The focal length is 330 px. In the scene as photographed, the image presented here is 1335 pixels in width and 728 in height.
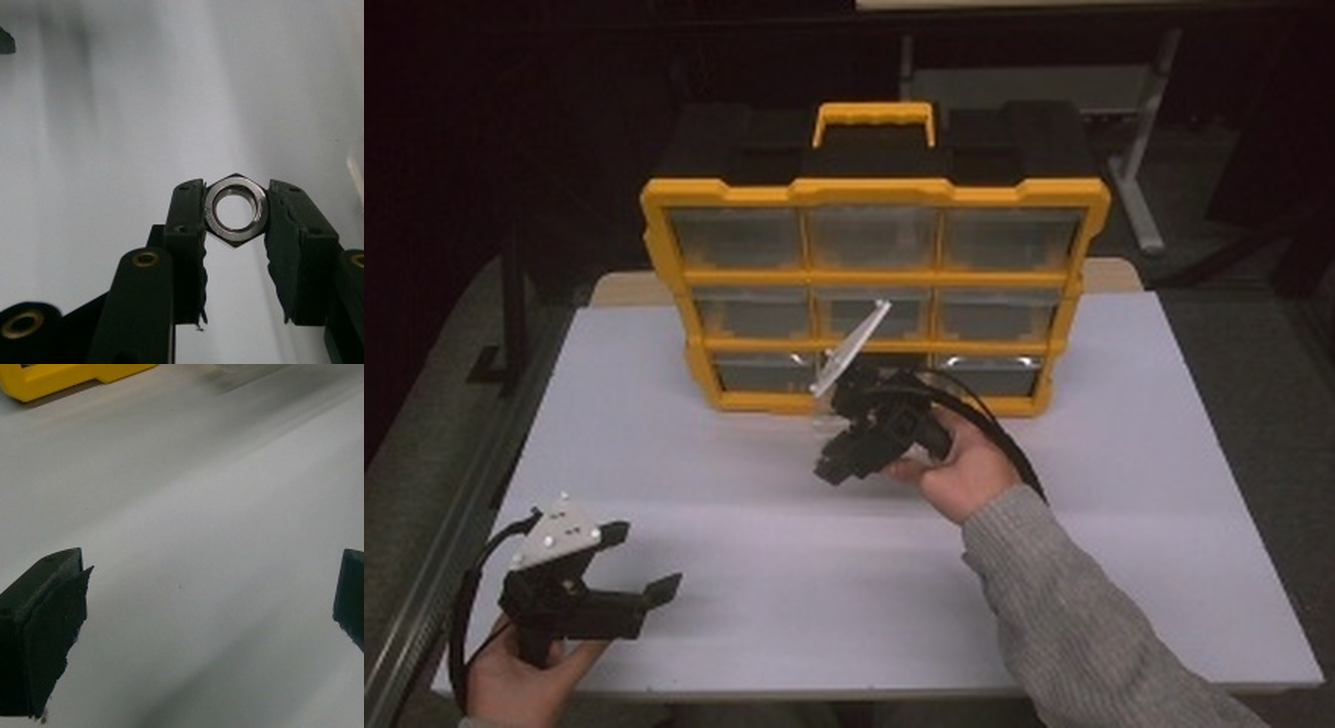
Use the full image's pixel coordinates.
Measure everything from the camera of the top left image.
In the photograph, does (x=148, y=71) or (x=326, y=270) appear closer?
(x=326, y=270)

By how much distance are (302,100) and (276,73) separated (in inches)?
1.14

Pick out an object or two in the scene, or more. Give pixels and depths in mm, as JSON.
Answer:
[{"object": "small metal nut", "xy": [234, 210], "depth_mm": 216}]

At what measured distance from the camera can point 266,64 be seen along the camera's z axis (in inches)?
9.55

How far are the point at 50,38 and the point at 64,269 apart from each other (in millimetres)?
195

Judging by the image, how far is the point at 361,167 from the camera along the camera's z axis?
4.47 inches

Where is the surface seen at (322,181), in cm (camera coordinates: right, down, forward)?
(9.2, -0.1, 21.0)

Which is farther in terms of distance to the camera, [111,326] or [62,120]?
[62,120]

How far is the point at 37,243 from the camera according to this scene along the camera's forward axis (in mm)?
237

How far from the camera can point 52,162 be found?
25.3 centimetres

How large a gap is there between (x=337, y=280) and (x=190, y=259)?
0.104 ft

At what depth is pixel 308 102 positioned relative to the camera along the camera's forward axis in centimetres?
22.7

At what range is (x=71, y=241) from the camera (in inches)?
9.13

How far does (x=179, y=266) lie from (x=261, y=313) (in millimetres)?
142

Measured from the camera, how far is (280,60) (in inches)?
9.51

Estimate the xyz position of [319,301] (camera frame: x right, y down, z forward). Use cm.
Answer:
(3.1, 2.7, 7.3)

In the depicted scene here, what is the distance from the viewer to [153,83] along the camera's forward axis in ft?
0.84

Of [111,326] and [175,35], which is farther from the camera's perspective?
[175,35]
